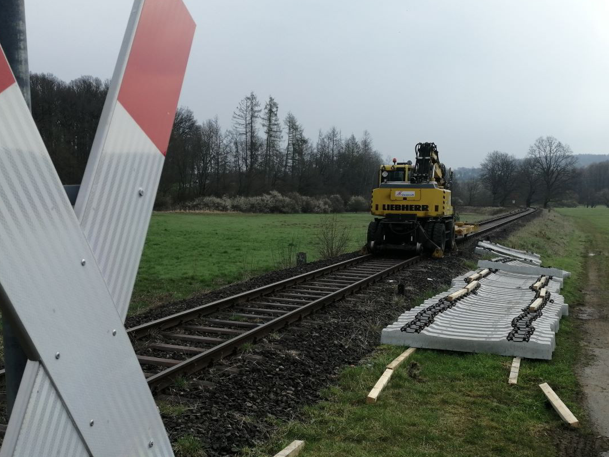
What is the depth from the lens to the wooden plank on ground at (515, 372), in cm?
704.7
